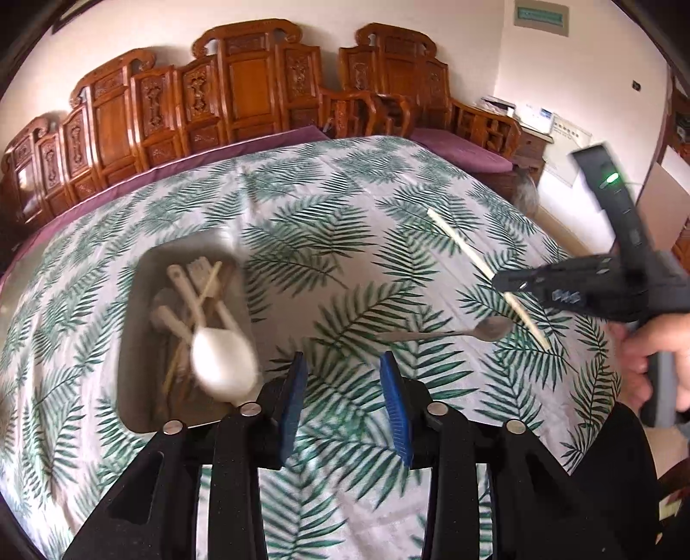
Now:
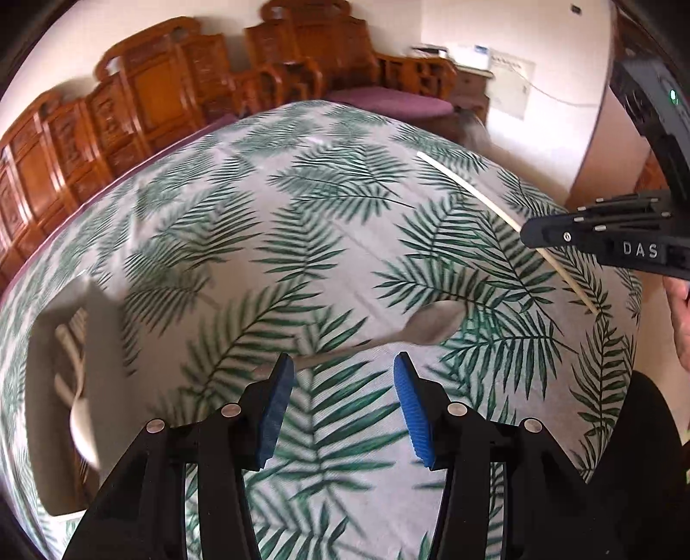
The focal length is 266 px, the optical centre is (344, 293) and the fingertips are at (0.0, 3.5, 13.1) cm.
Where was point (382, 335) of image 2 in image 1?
[460, 330]
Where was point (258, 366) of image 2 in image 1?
[380, 333]
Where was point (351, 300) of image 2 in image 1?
[442, 304]
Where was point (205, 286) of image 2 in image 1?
[334, 271]
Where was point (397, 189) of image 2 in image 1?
[472, 237]
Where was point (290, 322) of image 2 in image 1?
[402, 309]
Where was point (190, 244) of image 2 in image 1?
[315, 236]
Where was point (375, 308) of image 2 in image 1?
[457, 313]
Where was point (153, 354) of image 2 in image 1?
[285, 309]
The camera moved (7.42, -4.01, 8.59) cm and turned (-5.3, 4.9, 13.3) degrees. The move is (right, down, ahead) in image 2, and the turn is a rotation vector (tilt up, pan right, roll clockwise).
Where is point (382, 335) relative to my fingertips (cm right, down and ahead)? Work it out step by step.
In image 1: (460, 330)
Lens distortion: too large to triangulate
Estimated depth ≈ 17.4 cm
Right of the camera = (x - centre x) × depth / focal length = (382 - 344) × 17.4 / 266 = 2.5 cm
Down from the camera = (y - centre y) × depth / focal length = (335 - 293) × 17.4 / 266 = 2.7 cm
From the fingertips = (right, down, depth) - fingertips = (2.5, 2.7, 17.4) - (0.0, 3.5, 13.1) = (2.5, -0.8, 4.3) cm
Would the fingertips close on that exact spot? no
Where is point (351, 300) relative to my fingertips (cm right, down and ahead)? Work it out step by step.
In image 1: (442, 304)
Lens distortion: too large to triangulate
Estimated depth ≈ 19.2 cm
Right of the camera = (x - centre x) × depth / focal length = (351 - 344) × 19.2 / 266 = 0.5 cm
Down from the camera = (y - centre y) × depth / focal length = (300 - 293) × 19.2 / 266 = 0.5 cm
From the fingertips = (right, down, depth) - fingertips = (0.5, 0.5, 19.2) - (0.0, 3.5, 13.1) = (0.5, -3.0, 6.1) cm
Would the fingertips close on that exact spot? no
